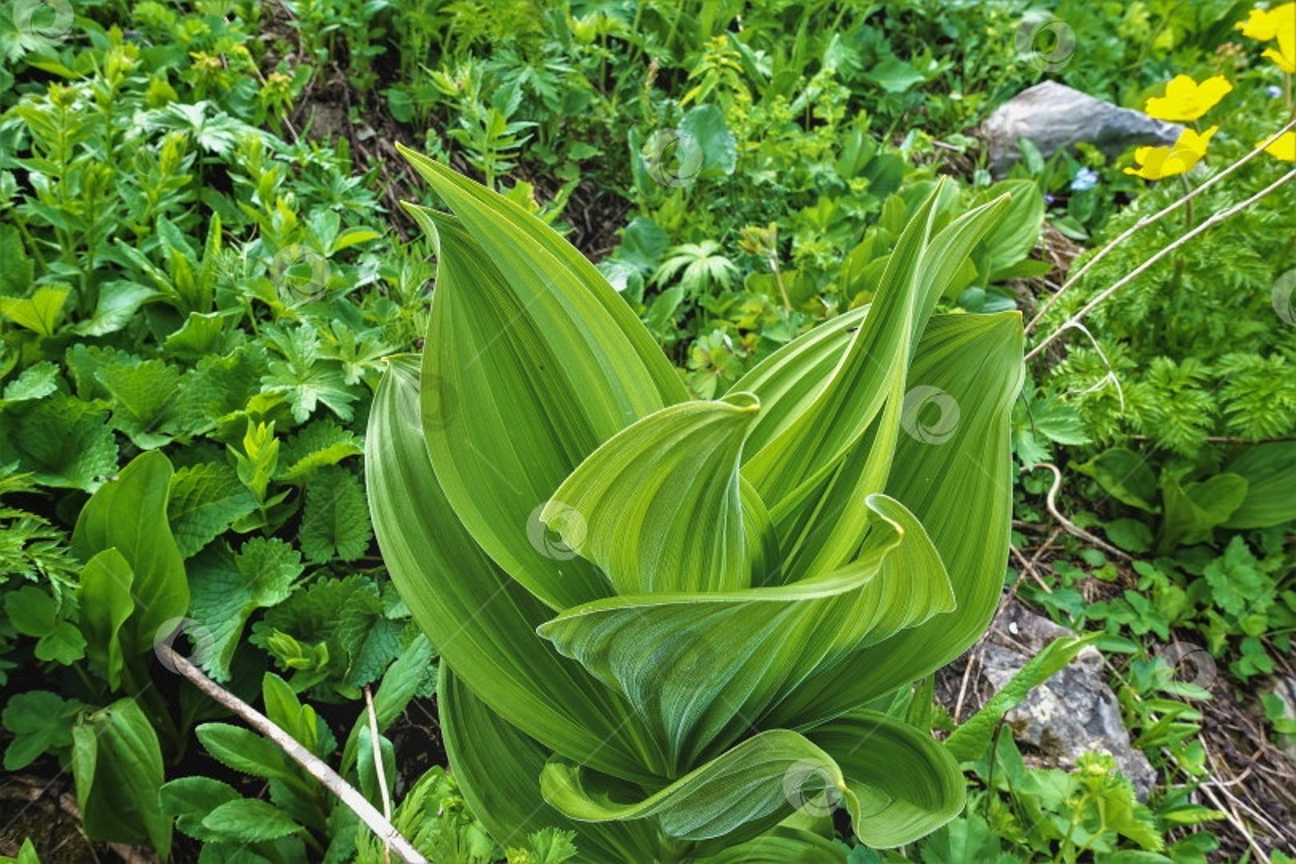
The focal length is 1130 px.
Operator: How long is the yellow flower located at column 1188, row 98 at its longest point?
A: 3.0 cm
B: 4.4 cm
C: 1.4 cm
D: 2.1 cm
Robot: B
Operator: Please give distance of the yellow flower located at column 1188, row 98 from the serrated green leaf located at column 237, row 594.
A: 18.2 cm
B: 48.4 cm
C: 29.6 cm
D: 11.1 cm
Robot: B
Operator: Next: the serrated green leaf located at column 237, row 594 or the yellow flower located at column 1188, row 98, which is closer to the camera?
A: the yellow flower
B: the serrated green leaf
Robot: B
